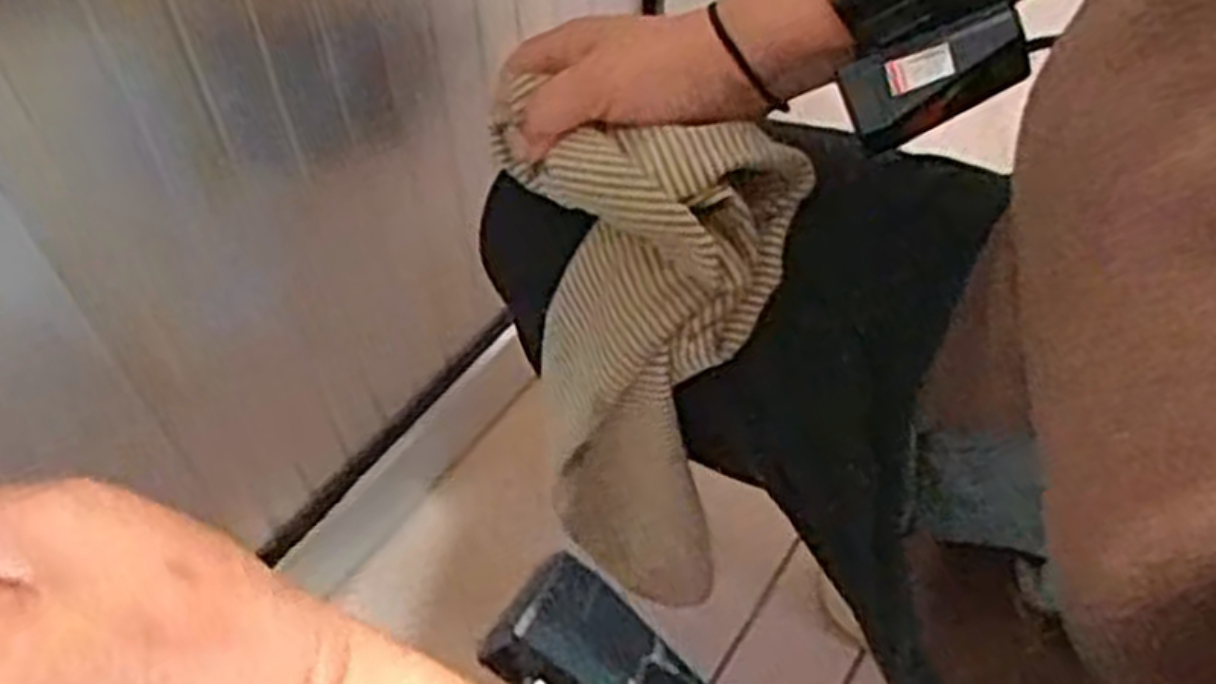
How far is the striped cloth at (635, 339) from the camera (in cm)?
55.7
